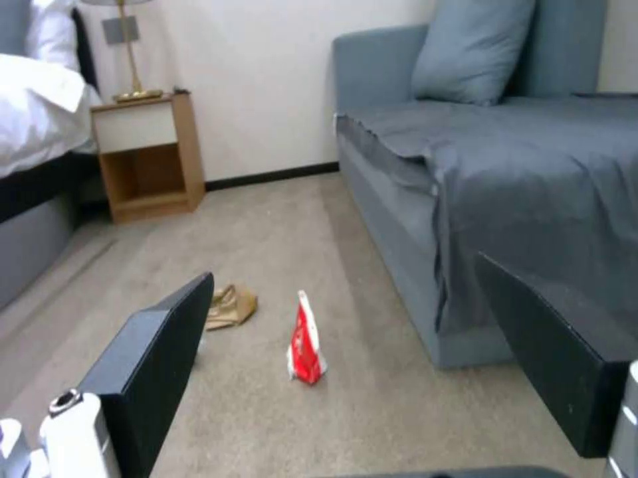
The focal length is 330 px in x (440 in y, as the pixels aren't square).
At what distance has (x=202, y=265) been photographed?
1159mm

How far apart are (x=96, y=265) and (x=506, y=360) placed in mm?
1371

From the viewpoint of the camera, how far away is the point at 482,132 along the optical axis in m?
0.719

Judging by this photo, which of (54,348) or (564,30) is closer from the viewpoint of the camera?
(54,348)

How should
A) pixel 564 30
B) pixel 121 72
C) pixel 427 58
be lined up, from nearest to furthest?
pixel 564 30 < pixel 427 58 < pixel 121 72

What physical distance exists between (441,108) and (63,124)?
4.865 ft

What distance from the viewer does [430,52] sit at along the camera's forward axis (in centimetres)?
148.7

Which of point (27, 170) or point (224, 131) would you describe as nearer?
point (27, 170)

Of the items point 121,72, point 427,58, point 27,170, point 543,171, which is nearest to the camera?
point 543,171

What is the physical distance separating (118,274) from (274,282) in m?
0.610

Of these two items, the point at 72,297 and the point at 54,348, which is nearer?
the point at 54,348

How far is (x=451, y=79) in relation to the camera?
127.2 centimetres

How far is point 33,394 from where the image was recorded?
0.711 metres

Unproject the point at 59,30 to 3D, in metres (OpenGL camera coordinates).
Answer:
(-1.257, 0.747, -1.566)

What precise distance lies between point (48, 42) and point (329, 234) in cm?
150.4

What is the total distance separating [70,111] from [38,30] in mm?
539

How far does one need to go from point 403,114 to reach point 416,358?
68.4 centimetres

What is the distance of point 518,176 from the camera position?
494 millimetres

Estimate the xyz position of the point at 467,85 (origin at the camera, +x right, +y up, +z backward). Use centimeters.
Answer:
(54.4, 41.5, -119.5)

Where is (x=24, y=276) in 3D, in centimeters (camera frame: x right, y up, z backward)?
(-104.5, -10.9, -114.6)

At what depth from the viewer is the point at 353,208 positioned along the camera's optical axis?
1458mm

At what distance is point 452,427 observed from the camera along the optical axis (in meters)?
0.533

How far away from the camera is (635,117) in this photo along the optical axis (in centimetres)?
67.5
